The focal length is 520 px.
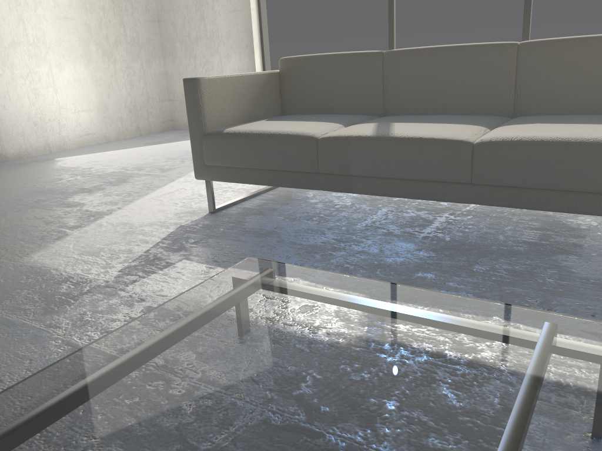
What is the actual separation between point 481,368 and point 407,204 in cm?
158

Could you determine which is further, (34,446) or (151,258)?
(151,258)

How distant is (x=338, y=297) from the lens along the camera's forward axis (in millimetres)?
1016

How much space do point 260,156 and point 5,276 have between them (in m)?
1.00

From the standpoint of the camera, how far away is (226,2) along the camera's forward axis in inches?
189

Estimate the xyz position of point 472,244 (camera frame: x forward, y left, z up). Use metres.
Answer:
(1.78, -0.59, -0.07)

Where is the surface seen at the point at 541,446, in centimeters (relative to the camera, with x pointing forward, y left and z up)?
(61, -28, -26)

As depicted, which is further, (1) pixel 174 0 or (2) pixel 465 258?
(1) pixel 174 0

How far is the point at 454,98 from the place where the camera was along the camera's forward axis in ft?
7.23

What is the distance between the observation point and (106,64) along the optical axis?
486 cm

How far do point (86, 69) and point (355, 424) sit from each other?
15.7 ft

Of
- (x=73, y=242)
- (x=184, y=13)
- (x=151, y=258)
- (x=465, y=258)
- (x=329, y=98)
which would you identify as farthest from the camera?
(x=184, y=13)

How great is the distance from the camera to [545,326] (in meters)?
0.86

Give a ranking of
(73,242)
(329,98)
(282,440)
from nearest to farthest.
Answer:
(282,440) < (73,242) < (329,98)

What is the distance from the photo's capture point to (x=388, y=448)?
62cm

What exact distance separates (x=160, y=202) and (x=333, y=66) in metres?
1.07

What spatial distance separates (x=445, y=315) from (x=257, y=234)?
1186mm

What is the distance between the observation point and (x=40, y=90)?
4.36m

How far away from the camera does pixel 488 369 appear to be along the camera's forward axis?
0.76 m

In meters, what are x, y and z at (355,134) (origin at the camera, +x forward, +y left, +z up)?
(1.86, -0.20, 0.32)

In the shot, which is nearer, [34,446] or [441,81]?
[34,446]

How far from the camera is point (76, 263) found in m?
1.83

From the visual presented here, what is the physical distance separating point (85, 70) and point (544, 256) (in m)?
4.34
